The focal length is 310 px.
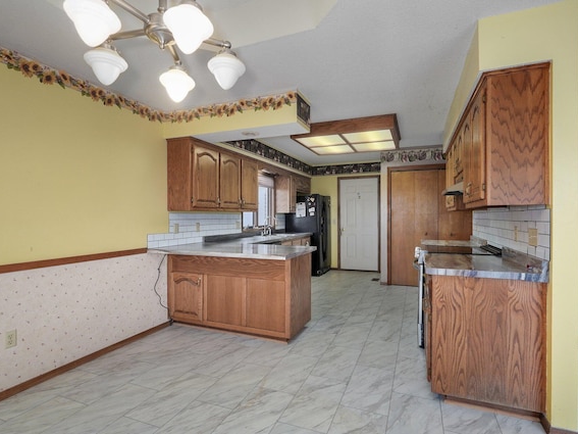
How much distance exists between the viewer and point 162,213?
3485mm

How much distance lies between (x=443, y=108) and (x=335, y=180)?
143 inches

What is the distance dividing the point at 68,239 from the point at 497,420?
3.29m

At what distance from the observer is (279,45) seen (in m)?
2.06

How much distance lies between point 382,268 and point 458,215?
1500 mm

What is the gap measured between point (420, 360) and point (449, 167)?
2.35m

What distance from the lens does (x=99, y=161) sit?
279 centimetres

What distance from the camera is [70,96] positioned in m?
2.56

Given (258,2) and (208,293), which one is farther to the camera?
(208,293)

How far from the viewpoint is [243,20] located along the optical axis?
6.63 feet

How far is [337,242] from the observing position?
22.5 ft

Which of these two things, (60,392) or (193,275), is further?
(193,275)

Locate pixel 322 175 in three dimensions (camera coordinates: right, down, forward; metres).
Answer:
(0.75, -0.93, 6.89)

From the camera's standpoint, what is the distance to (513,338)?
6.11ft

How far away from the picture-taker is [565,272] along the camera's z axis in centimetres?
169

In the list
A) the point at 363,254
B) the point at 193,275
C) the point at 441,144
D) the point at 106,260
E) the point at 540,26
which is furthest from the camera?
the point at 363,254

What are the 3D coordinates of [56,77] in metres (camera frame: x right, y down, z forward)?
(-1.84, -1.11, 2.44)

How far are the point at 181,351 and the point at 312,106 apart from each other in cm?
270

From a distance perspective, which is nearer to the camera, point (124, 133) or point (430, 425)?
point (430, 425)

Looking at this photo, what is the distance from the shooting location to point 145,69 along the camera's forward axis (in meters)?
2.46

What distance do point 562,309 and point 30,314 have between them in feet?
11.3

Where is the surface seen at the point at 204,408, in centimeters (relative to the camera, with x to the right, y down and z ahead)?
(-54, 123, 198)

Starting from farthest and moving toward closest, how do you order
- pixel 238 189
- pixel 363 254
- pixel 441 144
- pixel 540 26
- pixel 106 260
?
pixel 363 254 → pixel 441 144 → pixel 238 189 → pixel 106 260 → pixel 540 26
